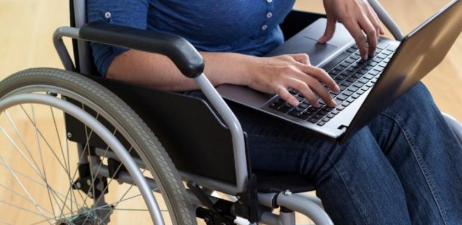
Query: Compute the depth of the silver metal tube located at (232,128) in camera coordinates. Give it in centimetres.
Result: 191cm.
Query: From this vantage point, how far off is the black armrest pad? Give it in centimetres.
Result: 191cm.
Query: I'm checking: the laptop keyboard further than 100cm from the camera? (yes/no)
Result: Yes.
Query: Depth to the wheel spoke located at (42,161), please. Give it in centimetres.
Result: 247cm.
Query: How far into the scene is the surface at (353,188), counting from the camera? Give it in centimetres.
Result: 197cm.
